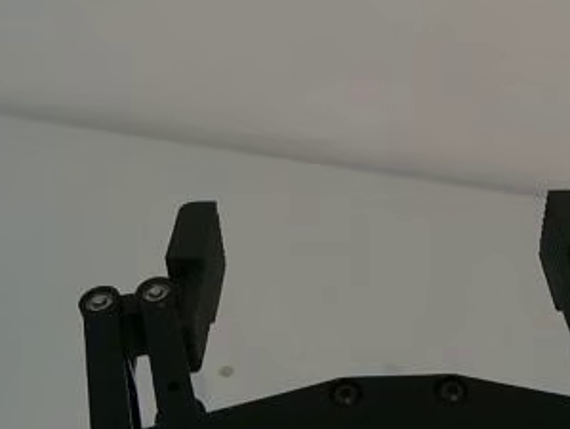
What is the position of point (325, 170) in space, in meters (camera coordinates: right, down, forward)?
(0.027, -0.030, 0.500)

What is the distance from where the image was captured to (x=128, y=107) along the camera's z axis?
56.6cm

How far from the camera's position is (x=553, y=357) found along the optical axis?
0.376 m

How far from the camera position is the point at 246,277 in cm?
42.4

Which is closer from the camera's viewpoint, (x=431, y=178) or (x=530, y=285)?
(x=530, y=285)

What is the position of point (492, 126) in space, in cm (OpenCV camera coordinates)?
(13.6, -5.7, 47.8)

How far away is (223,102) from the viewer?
0.535 m

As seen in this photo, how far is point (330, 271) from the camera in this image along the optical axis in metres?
0.426

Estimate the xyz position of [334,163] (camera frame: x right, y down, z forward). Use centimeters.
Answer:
(3.6, -3.7, 53.6)

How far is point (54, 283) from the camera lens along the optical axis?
16.47 inches

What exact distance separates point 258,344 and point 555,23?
0.249 m

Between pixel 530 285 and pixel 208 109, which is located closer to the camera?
pixel 530 285

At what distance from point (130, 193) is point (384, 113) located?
172 millimetres

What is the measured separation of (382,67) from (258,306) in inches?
6.95

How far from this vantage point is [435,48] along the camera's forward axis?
457 mm

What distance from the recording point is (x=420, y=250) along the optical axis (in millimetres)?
438

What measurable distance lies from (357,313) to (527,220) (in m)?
0.134

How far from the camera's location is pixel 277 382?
1.209 ft

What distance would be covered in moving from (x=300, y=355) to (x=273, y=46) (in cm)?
21.4

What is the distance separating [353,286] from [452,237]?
0.074 meters
